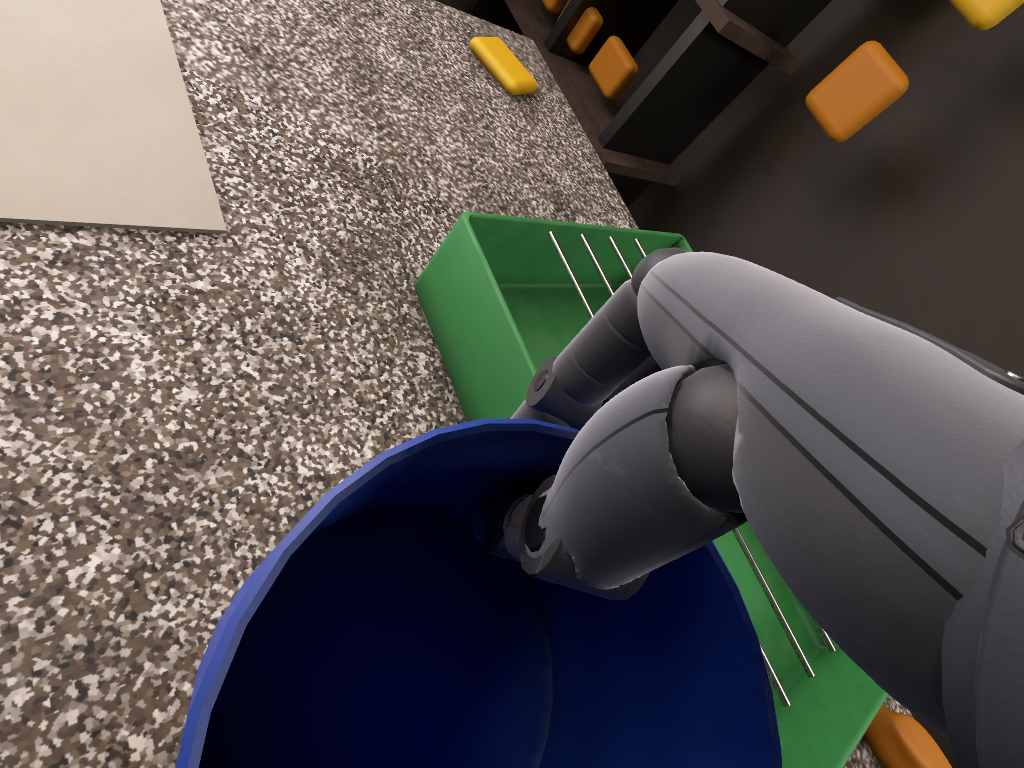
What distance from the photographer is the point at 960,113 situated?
1233 mm

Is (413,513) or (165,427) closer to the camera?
(413,513)

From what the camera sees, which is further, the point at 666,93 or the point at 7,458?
the point at 666,93

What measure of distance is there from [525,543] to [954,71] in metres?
1.683

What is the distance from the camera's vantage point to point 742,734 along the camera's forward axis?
130 mm

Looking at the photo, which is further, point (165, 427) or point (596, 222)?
point (596, 222)

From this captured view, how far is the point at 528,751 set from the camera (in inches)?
7.27

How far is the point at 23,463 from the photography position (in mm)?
374

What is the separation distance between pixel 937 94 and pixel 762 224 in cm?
46.9

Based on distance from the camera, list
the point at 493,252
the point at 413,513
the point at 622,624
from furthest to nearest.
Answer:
the point at 493,252 > the point at 413,513 > the point at 622,624

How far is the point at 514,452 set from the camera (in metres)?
0.136

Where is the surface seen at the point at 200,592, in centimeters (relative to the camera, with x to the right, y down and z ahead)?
(-22.9, 15.3, 39.4)

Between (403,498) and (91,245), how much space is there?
468 mm

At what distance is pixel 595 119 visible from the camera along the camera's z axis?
59.71 inches

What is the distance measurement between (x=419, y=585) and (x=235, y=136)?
618 mm

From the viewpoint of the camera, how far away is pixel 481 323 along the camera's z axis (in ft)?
1.811

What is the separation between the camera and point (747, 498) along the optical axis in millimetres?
73

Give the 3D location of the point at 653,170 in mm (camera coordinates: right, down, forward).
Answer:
(414, -625, 1570)

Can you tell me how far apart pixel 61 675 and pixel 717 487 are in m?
0.436

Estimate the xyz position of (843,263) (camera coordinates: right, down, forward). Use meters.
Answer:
(0.896, -0.326, 1.449)

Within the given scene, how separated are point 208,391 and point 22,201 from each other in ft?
0.711

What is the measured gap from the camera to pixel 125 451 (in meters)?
0.410

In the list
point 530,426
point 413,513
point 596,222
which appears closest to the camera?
point 530,426
